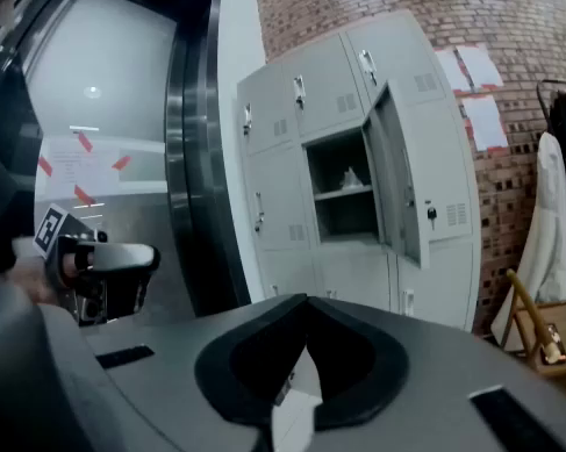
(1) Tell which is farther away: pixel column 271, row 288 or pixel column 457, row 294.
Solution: Pixel column 271, row 288.
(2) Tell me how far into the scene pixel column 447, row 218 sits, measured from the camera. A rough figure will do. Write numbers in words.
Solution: Forty-one centimetres.
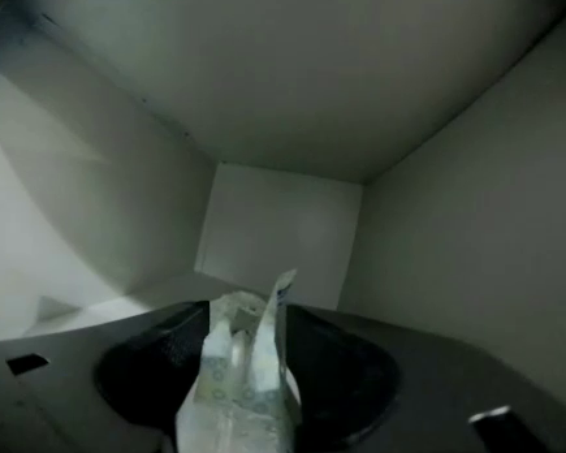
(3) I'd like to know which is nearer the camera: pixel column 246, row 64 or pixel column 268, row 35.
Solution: Pixel column 268, row 35.
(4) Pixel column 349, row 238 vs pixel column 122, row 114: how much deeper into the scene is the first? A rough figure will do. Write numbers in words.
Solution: Twenty centimetres.
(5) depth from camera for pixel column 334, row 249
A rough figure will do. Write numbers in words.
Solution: Thirty-four centimetres.
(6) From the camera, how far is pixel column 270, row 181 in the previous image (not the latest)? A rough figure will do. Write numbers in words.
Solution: Seventy-six centimetres.
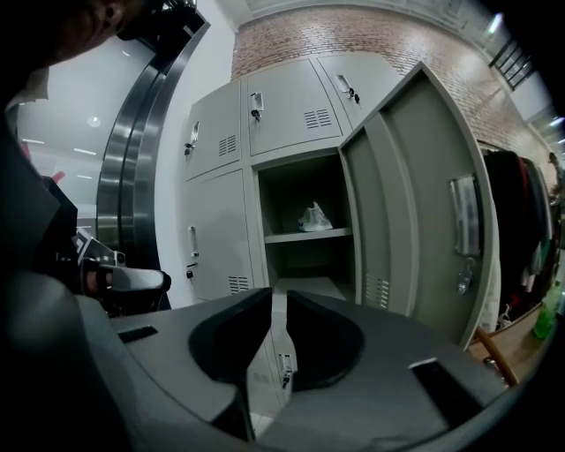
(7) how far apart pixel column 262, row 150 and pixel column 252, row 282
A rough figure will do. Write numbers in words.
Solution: Thirty-eight centimetres.
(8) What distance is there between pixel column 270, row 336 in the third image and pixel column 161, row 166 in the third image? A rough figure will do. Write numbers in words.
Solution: Seventy-three centimetres.
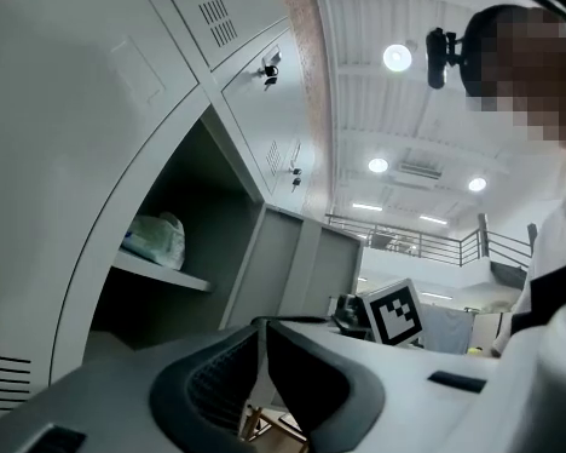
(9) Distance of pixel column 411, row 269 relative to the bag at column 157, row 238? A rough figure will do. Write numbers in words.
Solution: Five hundred sixty-eight centimetres.
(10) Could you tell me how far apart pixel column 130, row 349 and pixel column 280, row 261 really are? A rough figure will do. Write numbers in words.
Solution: Forty centimetres.
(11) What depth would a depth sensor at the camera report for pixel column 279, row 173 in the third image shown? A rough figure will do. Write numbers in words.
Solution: Forty-five centimetres.
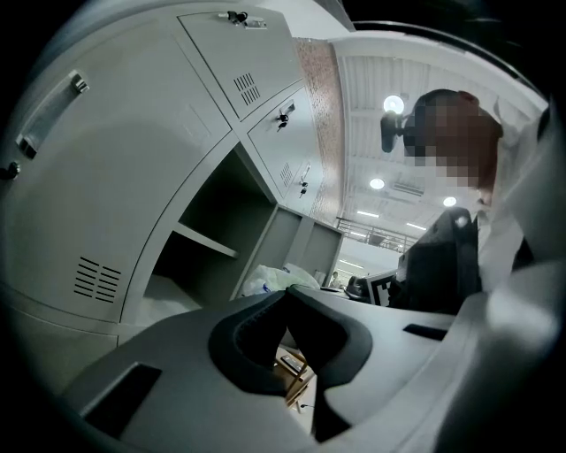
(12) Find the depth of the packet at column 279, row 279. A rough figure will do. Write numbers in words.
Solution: Twenty-three centimetres.
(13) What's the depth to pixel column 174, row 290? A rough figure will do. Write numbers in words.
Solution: Thirty-four centimetres.
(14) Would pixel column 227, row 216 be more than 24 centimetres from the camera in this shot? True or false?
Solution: True.
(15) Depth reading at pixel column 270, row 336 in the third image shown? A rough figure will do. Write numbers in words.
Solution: Thirty-five centimetres.
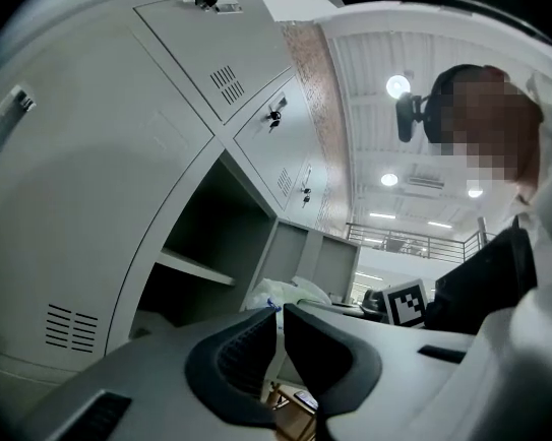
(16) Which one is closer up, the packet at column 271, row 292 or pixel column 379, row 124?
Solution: The packet at column 271, row 292.
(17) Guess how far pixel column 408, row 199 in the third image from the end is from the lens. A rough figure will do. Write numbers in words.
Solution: Five hundred twenty-three centimetres.
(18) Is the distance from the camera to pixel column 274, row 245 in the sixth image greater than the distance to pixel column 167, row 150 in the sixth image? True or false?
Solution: True.
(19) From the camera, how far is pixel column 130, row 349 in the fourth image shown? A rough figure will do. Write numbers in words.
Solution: Twenty-seven centimetres.
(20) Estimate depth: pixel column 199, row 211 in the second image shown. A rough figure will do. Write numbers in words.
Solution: Thirty-five centimetres.
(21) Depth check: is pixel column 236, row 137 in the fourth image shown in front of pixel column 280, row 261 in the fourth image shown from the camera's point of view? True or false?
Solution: True.
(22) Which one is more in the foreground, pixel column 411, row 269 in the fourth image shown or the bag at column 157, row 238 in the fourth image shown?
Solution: The bag at column 157, row 238 in the fourth image shown.
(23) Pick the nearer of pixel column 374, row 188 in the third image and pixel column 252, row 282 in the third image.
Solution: Pixel column 374, row 188 in the third image.
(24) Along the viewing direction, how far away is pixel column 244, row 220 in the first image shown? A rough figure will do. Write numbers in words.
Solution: Eighty-seven centimetres.
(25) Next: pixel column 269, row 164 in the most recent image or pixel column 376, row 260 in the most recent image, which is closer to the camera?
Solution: Pixel column 269, row 164 in the most recent image.
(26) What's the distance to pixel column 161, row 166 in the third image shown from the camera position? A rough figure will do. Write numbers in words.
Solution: Forty centimetres.
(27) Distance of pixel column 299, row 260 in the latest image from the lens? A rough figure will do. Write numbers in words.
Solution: Forty centimetres.
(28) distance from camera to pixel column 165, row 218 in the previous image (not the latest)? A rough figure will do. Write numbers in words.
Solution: Seventeen centimetres.
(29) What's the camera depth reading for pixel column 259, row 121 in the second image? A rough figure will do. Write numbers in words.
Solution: Nineteen centimetres.
